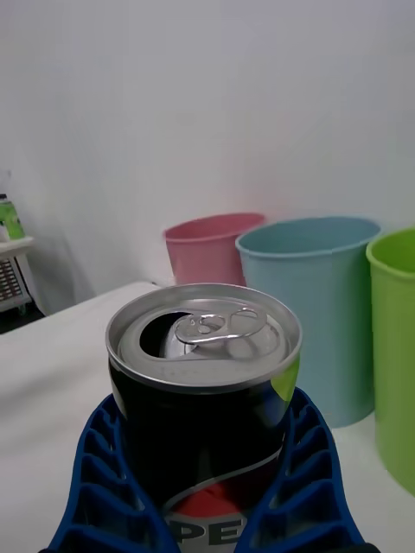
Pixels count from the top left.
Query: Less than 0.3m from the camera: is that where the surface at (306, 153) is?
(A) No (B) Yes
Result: A
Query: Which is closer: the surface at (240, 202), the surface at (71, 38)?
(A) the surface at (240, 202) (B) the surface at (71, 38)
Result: A
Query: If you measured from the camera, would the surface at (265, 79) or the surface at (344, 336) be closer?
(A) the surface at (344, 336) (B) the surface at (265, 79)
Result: A
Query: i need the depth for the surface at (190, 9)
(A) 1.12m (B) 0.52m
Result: B
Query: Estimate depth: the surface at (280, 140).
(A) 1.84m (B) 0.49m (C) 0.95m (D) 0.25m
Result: B
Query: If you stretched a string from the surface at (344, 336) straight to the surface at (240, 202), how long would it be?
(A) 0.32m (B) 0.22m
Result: A
